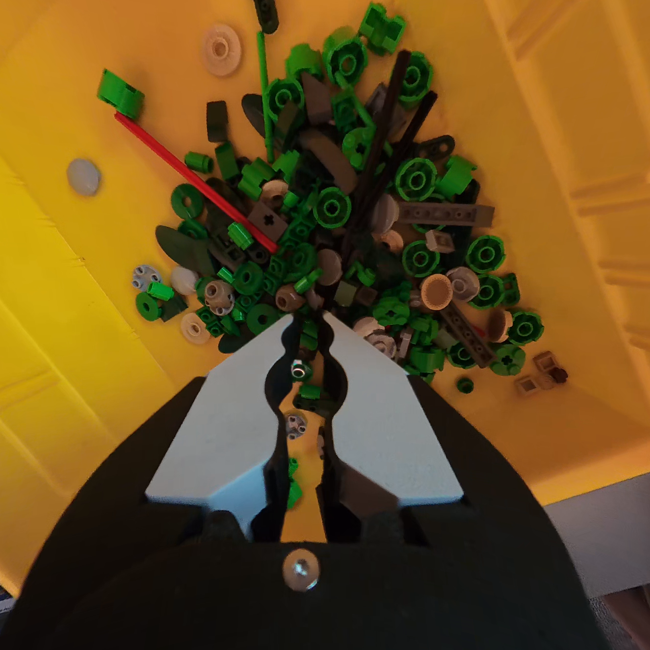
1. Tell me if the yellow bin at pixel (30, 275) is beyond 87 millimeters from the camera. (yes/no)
Yes.
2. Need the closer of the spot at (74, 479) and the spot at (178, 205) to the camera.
The spot at (74, 479) sits closer.
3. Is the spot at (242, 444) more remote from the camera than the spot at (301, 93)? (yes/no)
No.
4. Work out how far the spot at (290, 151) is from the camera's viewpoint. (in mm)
Roughly 137 millimeters.
